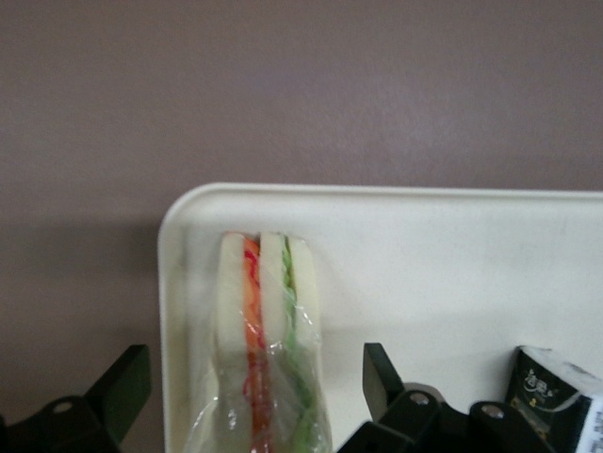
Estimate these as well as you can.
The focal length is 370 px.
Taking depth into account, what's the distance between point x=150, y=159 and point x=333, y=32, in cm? 12.2 cm.
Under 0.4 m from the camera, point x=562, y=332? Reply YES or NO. YES.
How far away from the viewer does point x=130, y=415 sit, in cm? 12.7 cm.
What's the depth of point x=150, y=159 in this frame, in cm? 19.9 cm.
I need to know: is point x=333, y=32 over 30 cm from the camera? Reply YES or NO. NO.
